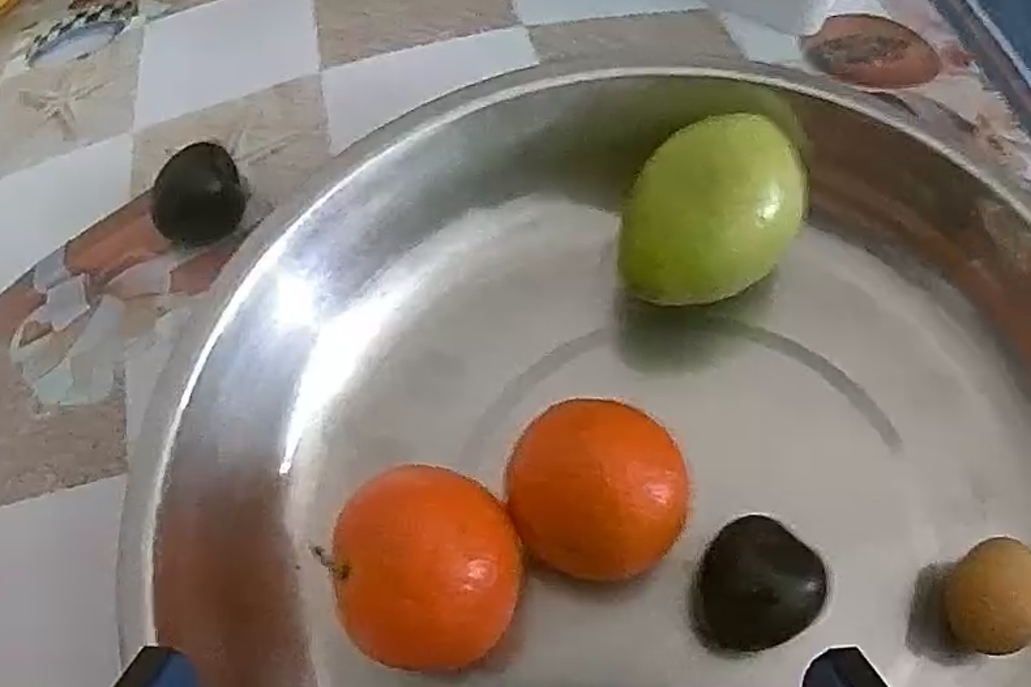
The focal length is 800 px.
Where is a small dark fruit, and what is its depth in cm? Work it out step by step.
Position in the image: (762, 585)
Opposite edges: (710, 643), (797, 538)
Size in pixels = √((797 − 710)² + (643 − 538)²) = 136 px
Physical size ≈ 2.7 cm
Depth = focal length × physical size ÷ size in pixels = 800 × 2.7 ÷ 136 = 15.9 cm
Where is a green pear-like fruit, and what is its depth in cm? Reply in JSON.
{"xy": [711, 213], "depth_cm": 16.6}
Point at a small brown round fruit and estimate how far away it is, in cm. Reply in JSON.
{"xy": [995, 597], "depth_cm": 14.1}
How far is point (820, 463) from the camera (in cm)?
17.6
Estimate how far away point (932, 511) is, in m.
0.168
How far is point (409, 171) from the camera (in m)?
0.184
